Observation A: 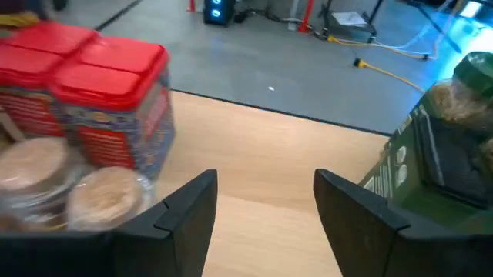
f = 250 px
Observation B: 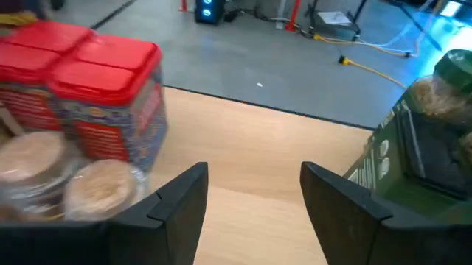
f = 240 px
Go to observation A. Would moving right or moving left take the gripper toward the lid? Right
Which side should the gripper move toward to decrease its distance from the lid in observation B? Right
